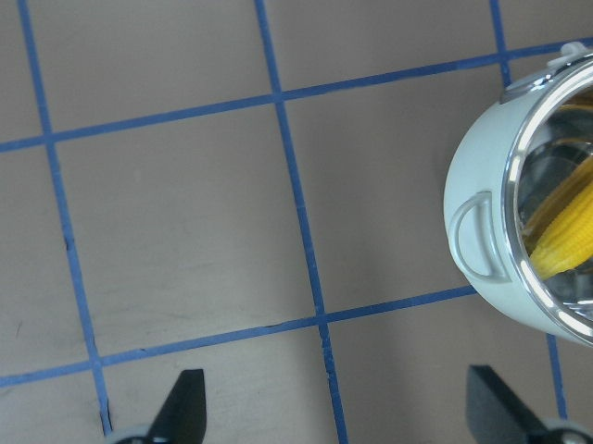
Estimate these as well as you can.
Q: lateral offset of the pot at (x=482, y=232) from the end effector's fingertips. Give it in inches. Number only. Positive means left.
-5.3
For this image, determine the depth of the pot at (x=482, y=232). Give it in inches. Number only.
13.5
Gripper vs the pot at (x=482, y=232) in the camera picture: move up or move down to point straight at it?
up
